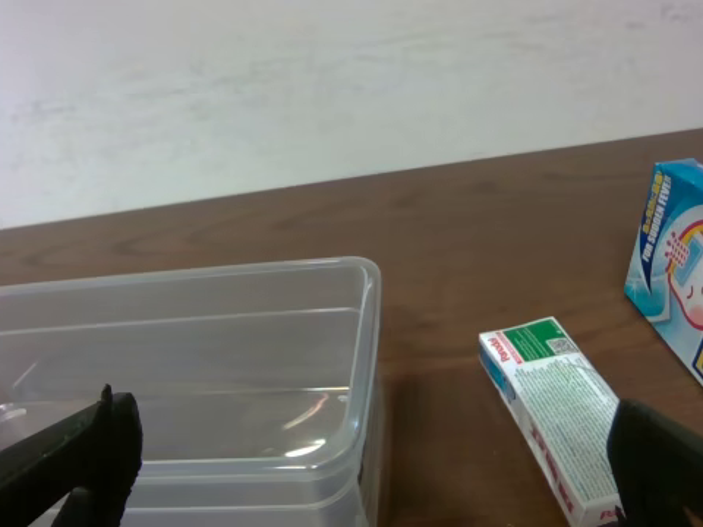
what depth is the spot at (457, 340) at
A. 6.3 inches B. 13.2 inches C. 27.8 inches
B
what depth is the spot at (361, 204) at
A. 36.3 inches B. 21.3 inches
B
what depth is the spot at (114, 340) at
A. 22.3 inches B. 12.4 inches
B
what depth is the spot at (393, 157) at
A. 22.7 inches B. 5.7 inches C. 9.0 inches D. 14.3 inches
A
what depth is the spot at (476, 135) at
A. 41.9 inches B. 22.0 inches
B
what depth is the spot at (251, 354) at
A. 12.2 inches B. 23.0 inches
A
